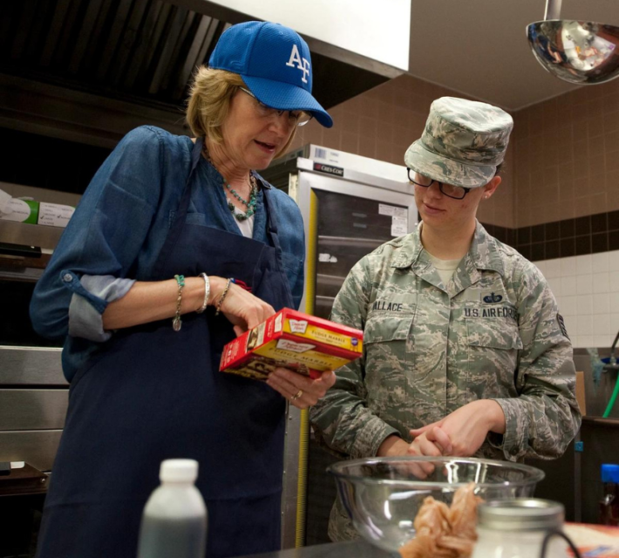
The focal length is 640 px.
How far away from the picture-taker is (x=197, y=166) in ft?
4.09

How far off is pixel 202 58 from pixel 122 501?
186 cm

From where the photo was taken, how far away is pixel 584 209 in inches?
182

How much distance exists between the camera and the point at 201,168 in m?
1.25

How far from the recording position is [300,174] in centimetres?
261

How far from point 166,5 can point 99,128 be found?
0.56 m

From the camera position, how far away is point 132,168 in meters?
1.12

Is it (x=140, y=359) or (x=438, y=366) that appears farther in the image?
(x=438, y=366)

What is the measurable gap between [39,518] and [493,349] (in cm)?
148

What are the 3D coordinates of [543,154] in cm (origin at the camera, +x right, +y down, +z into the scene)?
(182, -97, 500)

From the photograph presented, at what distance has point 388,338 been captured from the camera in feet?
4.49

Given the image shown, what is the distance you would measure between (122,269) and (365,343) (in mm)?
547

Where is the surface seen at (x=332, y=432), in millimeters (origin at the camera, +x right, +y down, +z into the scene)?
(46, 308, 1288)

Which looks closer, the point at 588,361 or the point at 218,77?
the point at 218,77

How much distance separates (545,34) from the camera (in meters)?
1.09

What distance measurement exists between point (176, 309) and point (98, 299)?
0.13 metres

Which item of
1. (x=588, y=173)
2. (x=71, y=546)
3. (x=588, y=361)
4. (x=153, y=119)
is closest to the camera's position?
(x=71, y=546)

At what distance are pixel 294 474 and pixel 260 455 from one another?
1307 mm

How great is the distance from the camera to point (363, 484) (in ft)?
2.45

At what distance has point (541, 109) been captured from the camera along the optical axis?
507 centimetres

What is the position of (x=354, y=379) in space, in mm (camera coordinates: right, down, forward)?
(96, 216, 1381)

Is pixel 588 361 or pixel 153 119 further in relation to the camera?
pixel 588 361

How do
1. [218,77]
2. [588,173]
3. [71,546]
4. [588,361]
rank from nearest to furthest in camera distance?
[71,546] → [218,77] → [588,361] → [588,173]
